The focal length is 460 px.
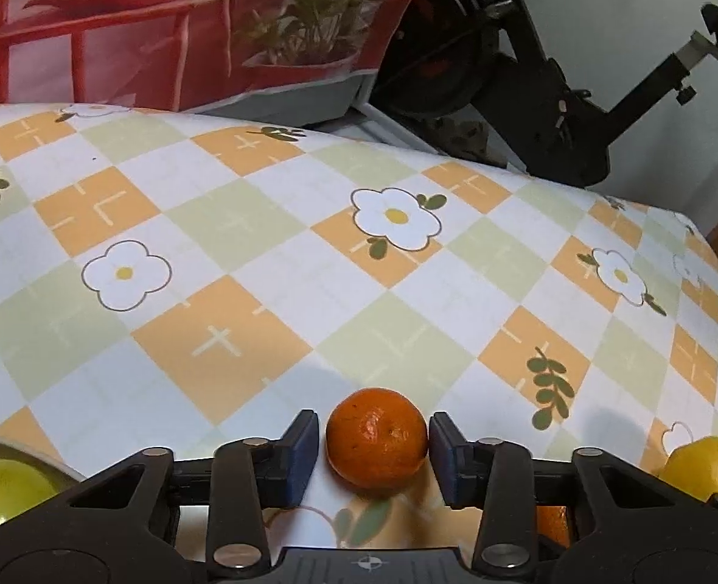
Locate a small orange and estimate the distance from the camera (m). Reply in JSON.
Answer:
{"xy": [378, 439], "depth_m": 0.142}

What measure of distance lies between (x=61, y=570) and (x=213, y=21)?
0.835m

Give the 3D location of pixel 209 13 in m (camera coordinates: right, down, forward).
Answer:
(-0.258, -0.480, 0.646)

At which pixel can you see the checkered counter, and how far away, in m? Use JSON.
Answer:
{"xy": [235, 268], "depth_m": 0.212}

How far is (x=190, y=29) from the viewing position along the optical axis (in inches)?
25.30

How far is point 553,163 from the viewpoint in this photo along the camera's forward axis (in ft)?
3.455

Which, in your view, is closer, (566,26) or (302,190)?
(302,190)

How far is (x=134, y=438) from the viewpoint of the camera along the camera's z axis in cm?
14.8

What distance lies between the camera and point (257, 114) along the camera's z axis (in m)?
0.932

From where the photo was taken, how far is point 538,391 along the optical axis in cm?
21.4

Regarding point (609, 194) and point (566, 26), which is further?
point (609, 194)

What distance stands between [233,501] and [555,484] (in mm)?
71

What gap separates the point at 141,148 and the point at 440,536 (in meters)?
0.267

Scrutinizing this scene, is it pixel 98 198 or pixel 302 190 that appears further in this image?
pixel 302 190

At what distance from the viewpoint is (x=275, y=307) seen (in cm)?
20.4

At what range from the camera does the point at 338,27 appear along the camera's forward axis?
899mm

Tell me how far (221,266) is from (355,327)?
0.070 meters

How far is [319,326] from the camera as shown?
204 mm

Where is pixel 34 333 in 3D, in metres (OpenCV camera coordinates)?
(-0.139, 0.016, 0.159)
